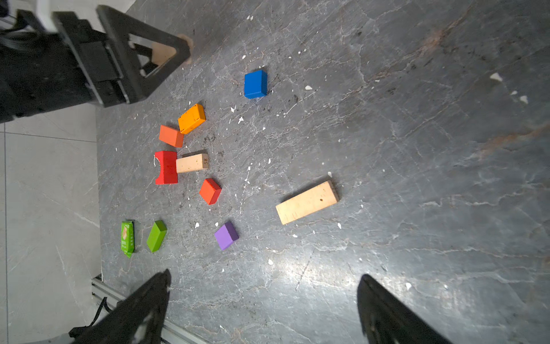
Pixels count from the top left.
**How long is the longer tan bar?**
0.075 m

